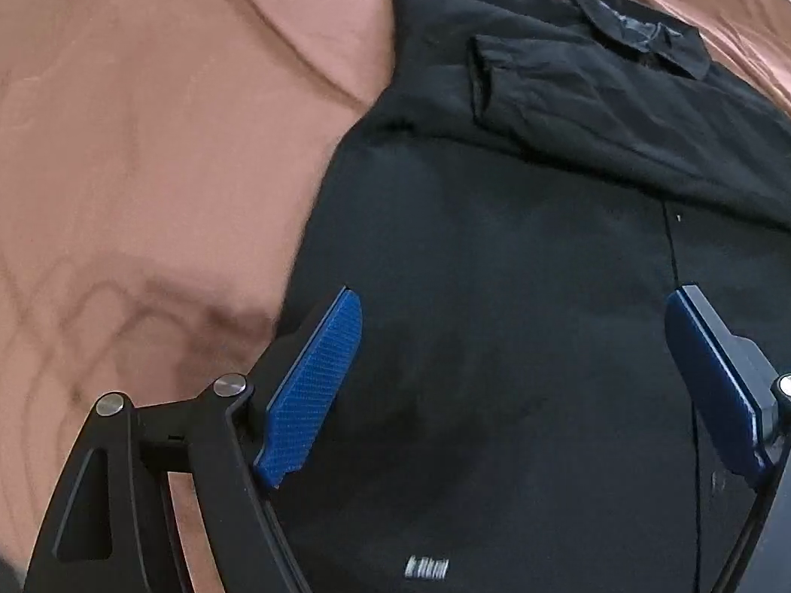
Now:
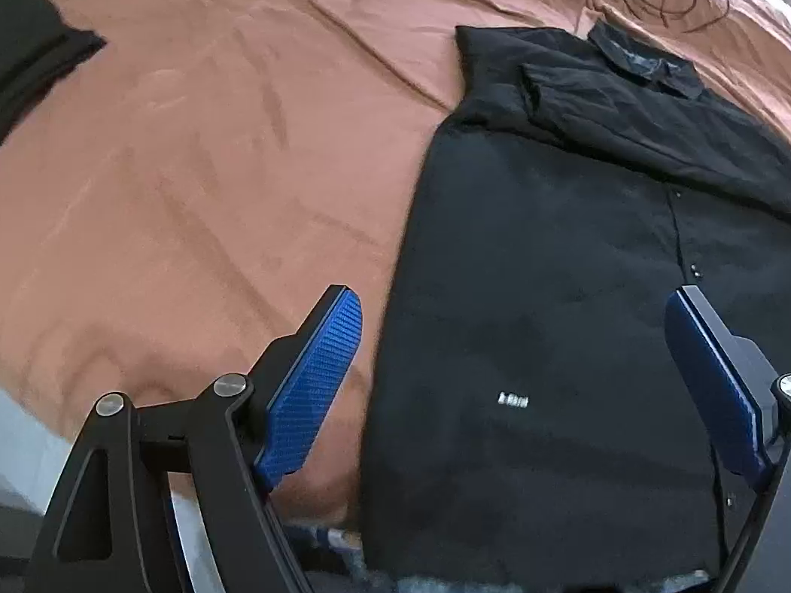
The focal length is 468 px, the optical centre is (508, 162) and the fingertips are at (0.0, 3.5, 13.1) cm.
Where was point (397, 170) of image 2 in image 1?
[281, 208]
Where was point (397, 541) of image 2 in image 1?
out of view
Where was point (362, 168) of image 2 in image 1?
[233, 206]
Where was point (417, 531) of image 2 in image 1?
out of view
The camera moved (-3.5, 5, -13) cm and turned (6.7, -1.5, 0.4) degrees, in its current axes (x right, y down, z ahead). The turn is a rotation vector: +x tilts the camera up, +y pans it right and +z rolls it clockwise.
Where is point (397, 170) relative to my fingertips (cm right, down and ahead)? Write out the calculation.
Same point in image 1: (281, 208)
Lens distortion: too large to triangulate
Depth by eye ≈ 37.7 cm
Right of the camera ≈ -9.1 cm
Down from the camera ≈ 0.7 cm
From the fingertips = (right, down, depth) - fingertips = (-9.1, 0.7, 37.7) - (0.0, 3.5, 13.1) = (-9.1, -2.8, 24.6) cm
Would the fingertips close on that exact spot? no
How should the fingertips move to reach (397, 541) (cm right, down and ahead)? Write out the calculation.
Same point in image 1: out of view, so can't triangulate
Depth by eye ≈ 17.1 cm
Right of the camera ≈ -5.5 cm
Down from the camera ≈ 19.0 cm
From the fingertips = (right, down, depth) - fingertips = (-5.5, 19.0, 17.1) - (0.0, 3.5, 13.1) = (-5.5, 15.5, 4.0) cm
Would the fingertips close on that exact spot? no
